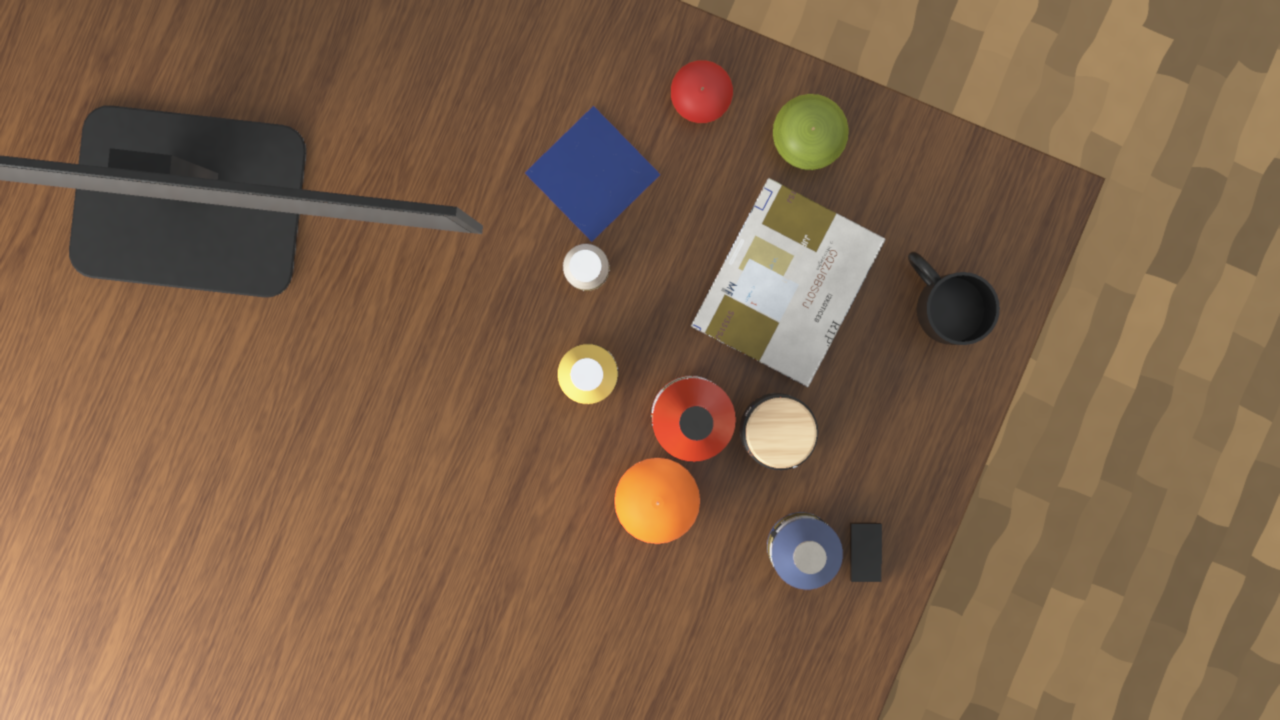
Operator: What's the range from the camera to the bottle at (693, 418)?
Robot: Its depth is about 2.43 m.
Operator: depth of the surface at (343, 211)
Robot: I'd say 2.37 m.
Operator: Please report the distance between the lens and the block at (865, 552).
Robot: Around 2.72 m.
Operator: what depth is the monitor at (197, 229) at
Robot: Depth: 2.72 m.
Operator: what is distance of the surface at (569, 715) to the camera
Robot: Approximately 2.74 m.
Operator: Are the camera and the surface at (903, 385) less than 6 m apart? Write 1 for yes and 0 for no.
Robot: 1
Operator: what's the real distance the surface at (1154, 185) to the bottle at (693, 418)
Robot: It comes to 1.21 m.
